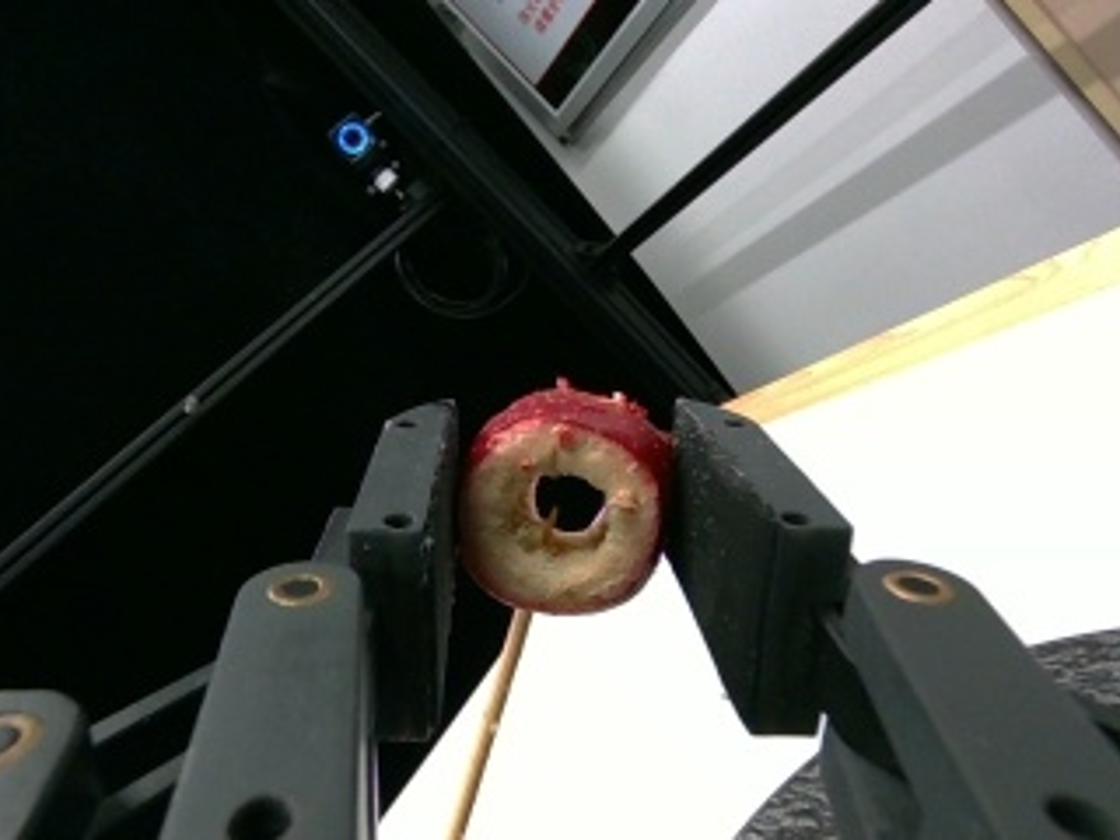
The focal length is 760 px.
(1) How wide is the cored red fruit located at column 565, row 432 from the gripper's point of view? Roughly is fine. Answer in a sentence.
Solution: It's about 2cm across.
(2) What's the distance from my viewpoint to the cored red fruit located at column 565, row 432? Roughly is fine. Tell me briefly.
Solution: About 8cm from the camera.
